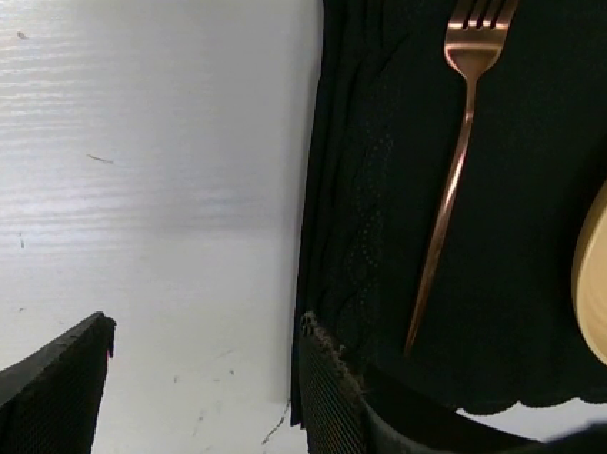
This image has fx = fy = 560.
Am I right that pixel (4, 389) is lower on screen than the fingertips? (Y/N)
Y
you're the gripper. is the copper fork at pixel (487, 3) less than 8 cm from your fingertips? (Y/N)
N
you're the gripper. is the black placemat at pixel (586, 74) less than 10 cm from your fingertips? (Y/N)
N
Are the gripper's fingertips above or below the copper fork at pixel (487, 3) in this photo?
below
